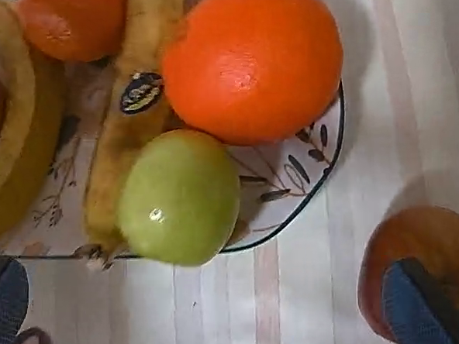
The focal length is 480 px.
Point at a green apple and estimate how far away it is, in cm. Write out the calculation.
Position in the image: (181, 197)
Edge pixels: (160, 261), (202, 134)
Span in pixels = √((202 − 160)² + (261 − 134)²) = 134 px
Actual span ≈ 5.8 cm
Distance from the camera = focal length × actual span / span in pixels = 480 × 5.8 / 134 = 20.8 cm
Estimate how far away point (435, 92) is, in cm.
24.8
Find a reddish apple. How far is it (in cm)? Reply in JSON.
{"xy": [440, 256], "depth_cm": 17.4}
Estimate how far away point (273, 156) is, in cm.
25.4
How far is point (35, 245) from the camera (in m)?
0.26
